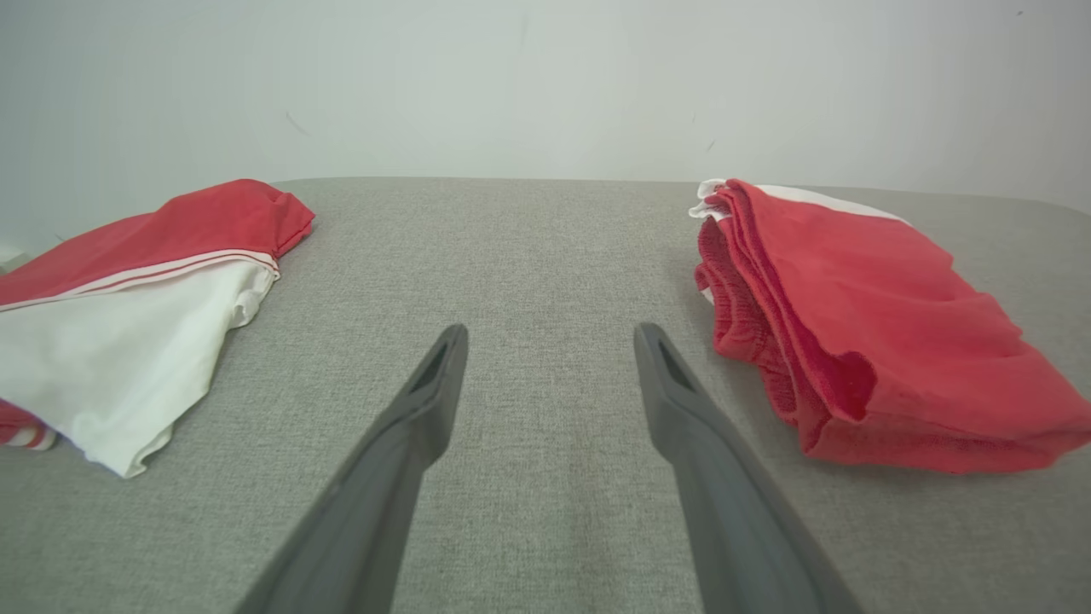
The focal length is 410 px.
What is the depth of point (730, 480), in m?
0.066
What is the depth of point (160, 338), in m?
0.206
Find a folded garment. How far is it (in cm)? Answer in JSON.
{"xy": [861, 324], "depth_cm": 17.4}
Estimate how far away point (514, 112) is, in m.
0.559
